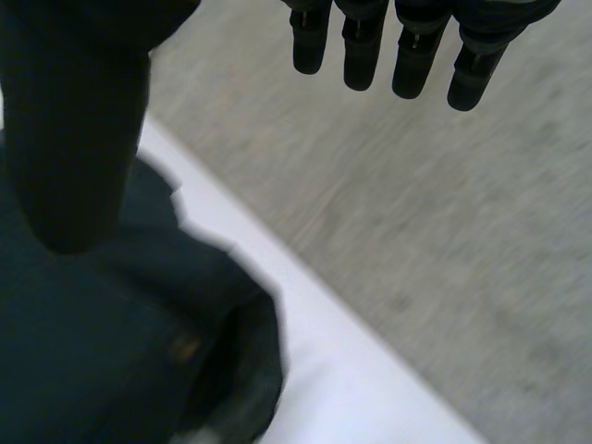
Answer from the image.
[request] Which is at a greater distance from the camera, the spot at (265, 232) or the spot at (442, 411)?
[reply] The spot at (265, 232).
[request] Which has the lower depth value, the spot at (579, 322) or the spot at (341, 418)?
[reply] The spot at (341, 418).
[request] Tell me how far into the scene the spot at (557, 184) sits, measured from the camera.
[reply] 496 mm.
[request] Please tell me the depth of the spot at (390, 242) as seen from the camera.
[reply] 600 mm.
